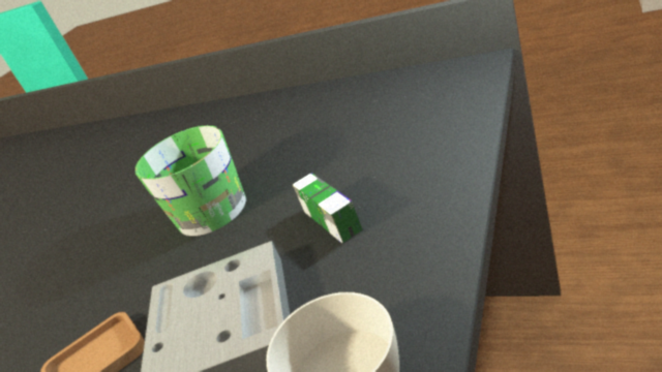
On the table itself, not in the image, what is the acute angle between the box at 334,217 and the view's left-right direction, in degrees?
59

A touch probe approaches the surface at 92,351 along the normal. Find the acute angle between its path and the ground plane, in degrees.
90

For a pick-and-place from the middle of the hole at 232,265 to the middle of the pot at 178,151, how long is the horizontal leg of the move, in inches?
8.2

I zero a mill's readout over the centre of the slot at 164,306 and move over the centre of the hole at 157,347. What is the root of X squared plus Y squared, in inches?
2.6

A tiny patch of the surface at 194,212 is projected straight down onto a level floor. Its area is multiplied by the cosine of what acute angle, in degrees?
84

